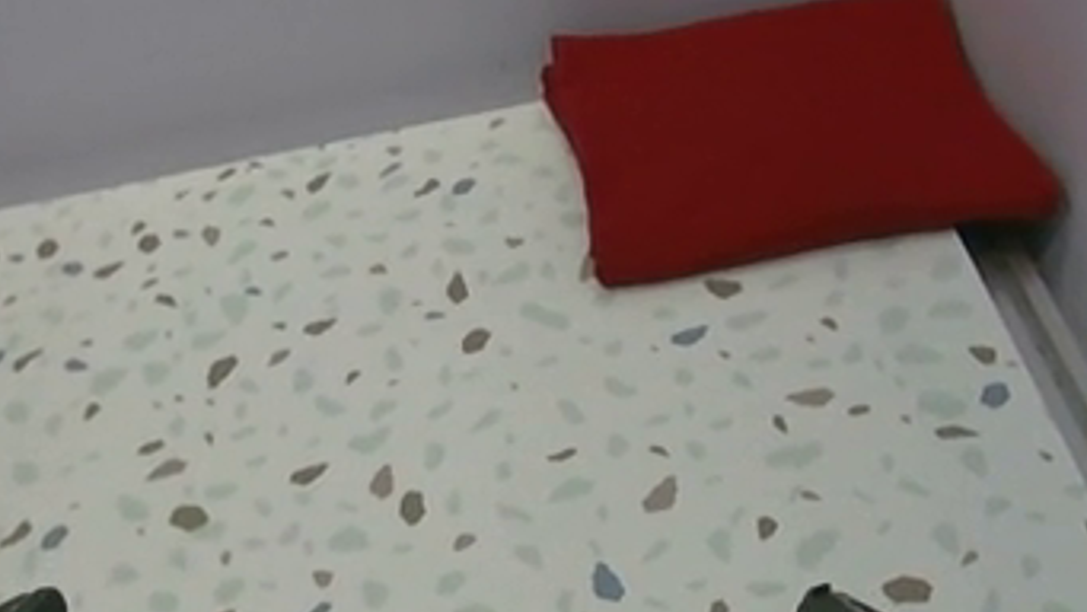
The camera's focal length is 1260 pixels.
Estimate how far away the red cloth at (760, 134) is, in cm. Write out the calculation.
Physical span ≈ 23.0 cm
Opposite edges: (582, 163), (984, 98)
Apparent span = √((984 − 582)² + (163 − 98)²) = 407 px
Depth = focal length × physical span / apparent span = 1260 × 23.0 / 407 = 71.2 cm
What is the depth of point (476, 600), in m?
0.55
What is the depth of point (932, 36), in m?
0.74
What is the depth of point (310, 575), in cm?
57.7
